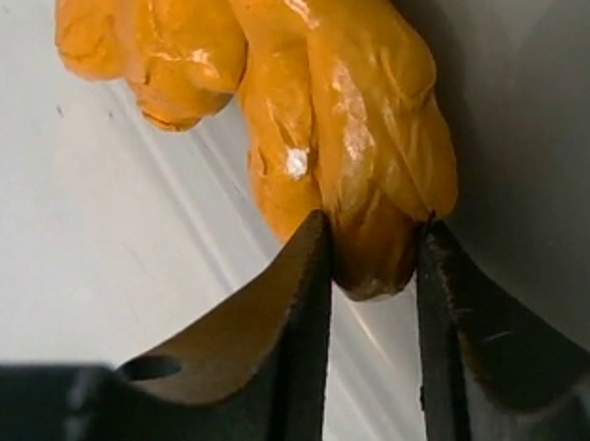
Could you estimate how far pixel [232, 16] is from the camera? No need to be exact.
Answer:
0.14 m
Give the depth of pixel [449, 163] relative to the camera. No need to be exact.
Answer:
0.13 m
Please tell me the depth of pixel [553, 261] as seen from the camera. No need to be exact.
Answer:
0.12 m
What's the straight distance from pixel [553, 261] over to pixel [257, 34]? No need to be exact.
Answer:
0.07 m
